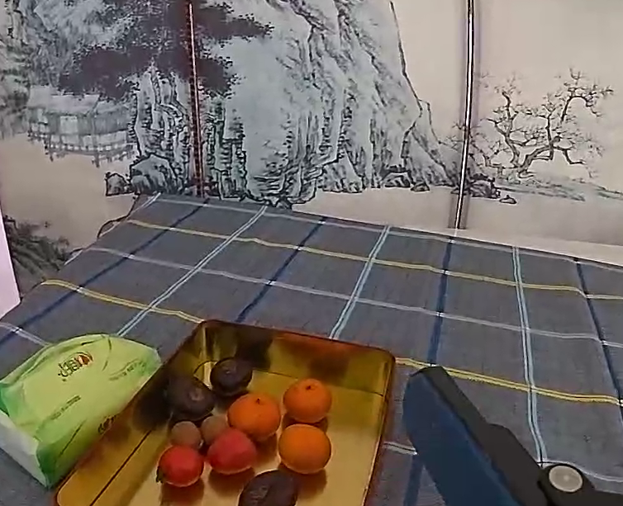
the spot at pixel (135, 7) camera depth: 80.3 cm
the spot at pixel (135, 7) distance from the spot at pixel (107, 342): 68.5 cm
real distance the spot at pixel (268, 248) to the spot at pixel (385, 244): 17.2 cm
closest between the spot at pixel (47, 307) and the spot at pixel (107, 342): The spot at pixel (107, 342)
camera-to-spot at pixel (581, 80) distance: 79.4 cm
